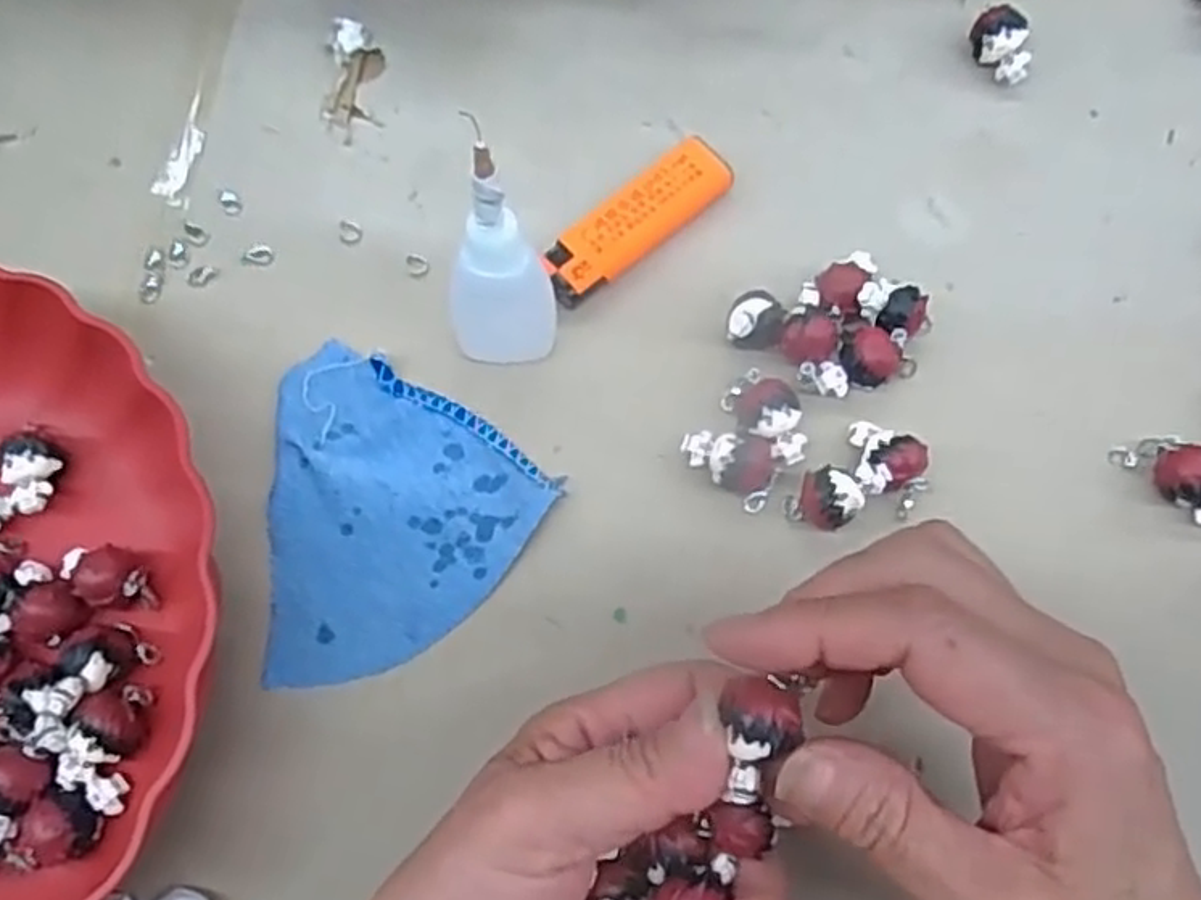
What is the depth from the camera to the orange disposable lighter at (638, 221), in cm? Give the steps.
Edges: (552, 285), (720, 156)
True span across the view ≈ 7.8 cm
Span in pixels = √((720 - 552)² + (285 - 156)²) = 212 px
Focal length ≈ 990 px
Depth = focal length · true span / span in pixels = 990 · 7.8 / 212 = 36.4 cm
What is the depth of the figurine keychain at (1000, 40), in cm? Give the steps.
Edges: (1002, 3), (1002, 85)
True span across the view ≈ 3.2 cm
Span in pixels = 85 - 3 = 82 px
Depth = focal length · true span / span in pixels = 990 · 3.2 / 82 = 38.6 cm
